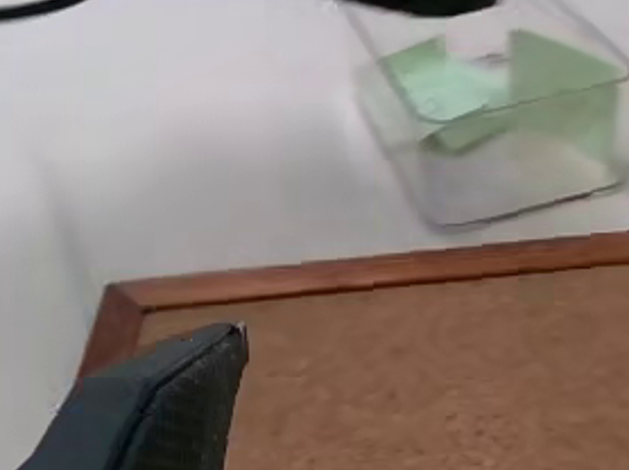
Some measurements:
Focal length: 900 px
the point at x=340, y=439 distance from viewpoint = 28 cm
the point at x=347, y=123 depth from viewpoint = 44 cm
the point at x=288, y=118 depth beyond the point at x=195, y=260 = 8 cm
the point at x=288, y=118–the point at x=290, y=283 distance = 14 cm
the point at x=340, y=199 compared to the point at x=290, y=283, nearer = The point at x=290, y=283
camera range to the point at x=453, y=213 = 37 cm
